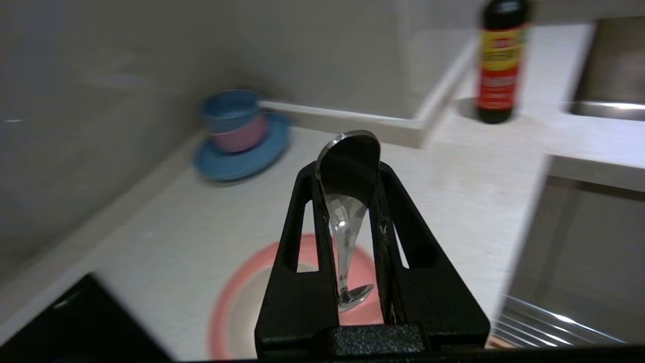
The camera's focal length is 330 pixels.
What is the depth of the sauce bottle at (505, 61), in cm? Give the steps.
Real span ≈ 5.3 cm
Endpoints: (481, 60), (521, 62)
Span in pixels = sqrt((521 - 481)^2 + (62 - 60)^2) = 40 px
Depth = focal length * real span / span in pixels = 330 * 5.3 / 40 = 43.7 cm
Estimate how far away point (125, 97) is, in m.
0.583
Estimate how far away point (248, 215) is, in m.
0.524
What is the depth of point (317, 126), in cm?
64.1
